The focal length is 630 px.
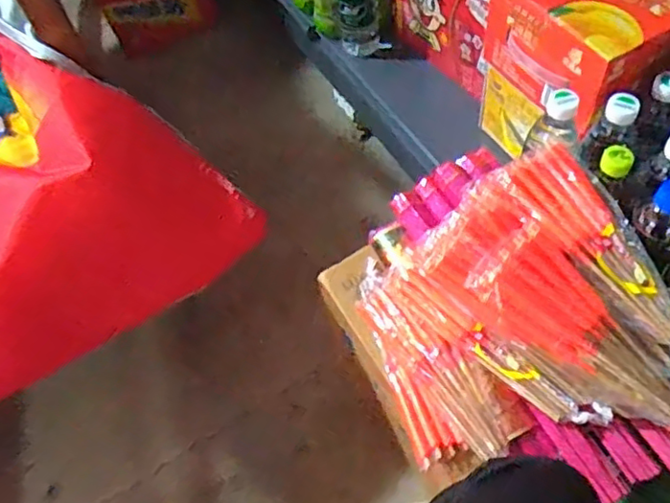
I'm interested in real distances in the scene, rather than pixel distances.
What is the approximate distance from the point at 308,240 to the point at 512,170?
667 mm

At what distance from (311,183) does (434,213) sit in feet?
1.762

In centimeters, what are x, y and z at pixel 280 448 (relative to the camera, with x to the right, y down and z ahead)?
(-8.2, 30.2, 99.4)

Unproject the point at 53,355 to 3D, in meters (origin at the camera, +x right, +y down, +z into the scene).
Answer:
(-0.341, 0.126, 0.808)

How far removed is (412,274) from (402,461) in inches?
14.93

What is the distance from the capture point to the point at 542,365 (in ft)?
2.034

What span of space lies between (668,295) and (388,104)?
68.0 centimetres

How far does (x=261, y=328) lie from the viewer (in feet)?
3.460

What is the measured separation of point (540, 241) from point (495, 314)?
0.278 ft

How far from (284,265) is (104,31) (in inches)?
34.58

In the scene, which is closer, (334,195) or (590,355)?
(590,355)

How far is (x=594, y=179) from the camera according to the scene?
660 mm

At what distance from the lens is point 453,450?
26.35 inches

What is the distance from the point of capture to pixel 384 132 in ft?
3.885

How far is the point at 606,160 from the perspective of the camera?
2.064 ft

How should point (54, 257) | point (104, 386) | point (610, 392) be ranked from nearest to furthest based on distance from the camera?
point (610, 392) < point (54, 257) < point (104, 386)

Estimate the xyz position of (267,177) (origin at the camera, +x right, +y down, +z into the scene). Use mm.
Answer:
(-128, -143, 1229)

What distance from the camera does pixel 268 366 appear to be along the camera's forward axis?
1037 millimetres

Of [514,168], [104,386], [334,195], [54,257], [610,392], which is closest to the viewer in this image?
[610,392]

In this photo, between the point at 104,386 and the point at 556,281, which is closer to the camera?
the point at 556,281

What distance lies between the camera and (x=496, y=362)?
2.092 feet

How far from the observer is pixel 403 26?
1.063 metres

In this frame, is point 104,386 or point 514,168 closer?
point 514,168
